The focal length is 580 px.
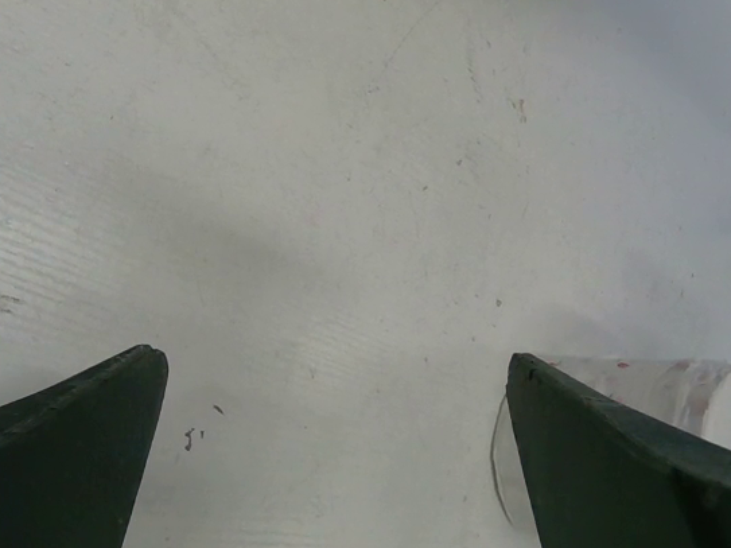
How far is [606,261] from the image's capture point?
435 millimetres

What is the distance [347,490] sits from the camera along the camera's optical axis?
0.271 m

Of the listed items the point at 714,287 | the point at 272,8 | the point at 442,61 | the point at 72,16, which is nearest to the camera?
the point at 72,16

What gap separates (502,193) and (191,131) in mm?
200

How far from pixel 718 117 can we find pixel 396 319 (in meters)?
0.480

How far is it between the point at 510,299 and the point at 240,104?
200mm

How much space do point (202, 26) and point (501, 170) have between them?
19.7 cm

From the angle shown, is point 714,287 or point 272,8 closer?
point 272,8

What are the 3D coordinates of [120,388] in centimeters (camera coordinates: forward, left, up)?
(12.1, 5.2, -2.4)

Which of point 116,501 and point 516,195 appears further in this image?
point 516,195

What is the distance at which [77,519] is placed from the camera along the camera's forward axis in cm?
10.2

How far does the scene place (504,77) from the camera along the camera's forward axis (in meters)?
0.372

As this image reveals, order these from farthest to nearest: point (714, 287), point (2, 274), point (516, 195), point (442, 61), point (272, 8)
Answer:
point (714, 287), point (516, 195), point (442, 61), point (272, 8), point (2, 274)

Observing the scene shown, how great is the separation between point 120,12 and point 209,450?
0.173 m

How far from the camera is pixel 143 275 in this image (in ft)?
0.718

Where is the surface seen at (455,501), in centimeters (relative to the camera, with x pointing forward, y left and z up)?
(31.6, -5.0, -12.5)

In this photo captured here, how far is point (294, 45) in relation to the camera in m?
0.271

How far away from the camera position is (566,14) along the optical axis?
42.3cm

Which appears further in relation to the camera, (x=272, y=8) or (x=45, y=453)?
(x=272, y=8)

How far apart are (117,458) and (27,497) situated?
0.107ft

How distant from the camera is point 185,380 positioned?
225 millimetres

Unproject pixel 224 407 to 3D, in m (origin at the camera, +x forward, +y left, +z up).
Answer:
(0.235, 0.058, -0.055)

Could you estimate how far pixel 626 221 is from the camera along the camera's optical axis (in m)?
0.458
